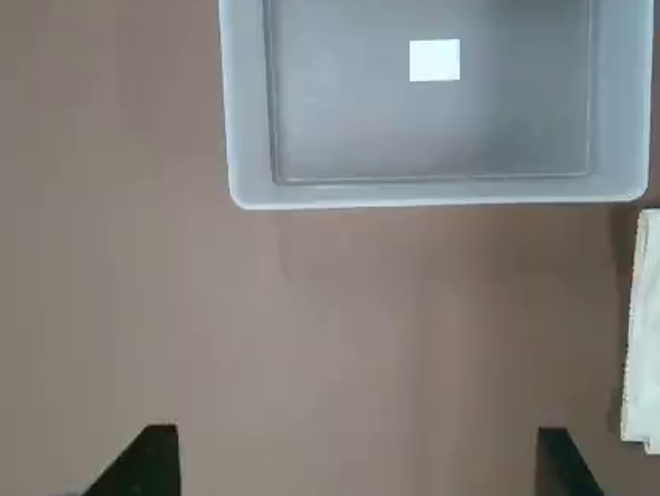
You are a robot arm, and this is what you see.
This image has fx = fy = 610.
The real-world distance between the spot at pixel (216, 49) and the spot at pixel (515, 176) is approximately 30 cm.
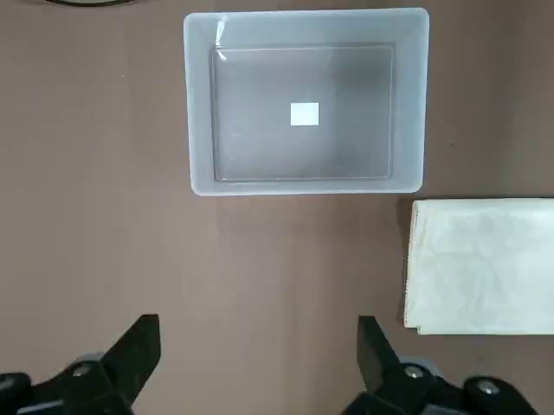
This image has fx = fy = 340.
The real-world distance between the spot at pixel (31, 224) and the spot at pixel (534, 181) is approximately 87 cm.
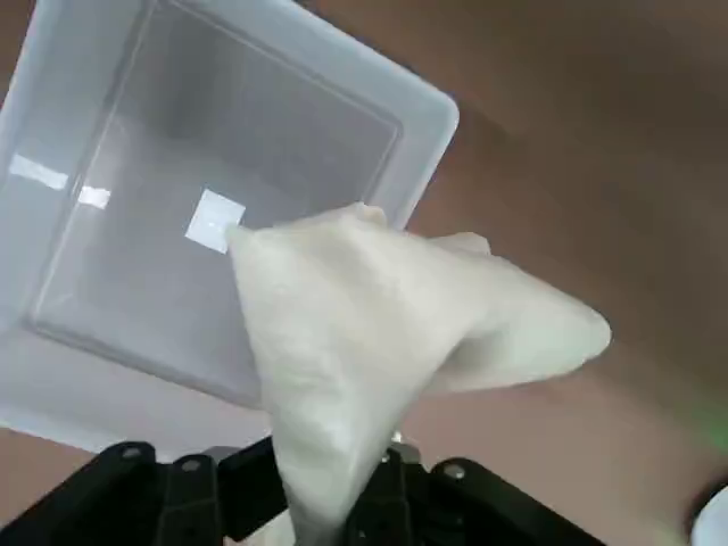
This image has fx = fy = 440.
The real-world distance between the spot at pixel (220, 112) and the spot at pixel (115, 93) is approximately 8 cm.
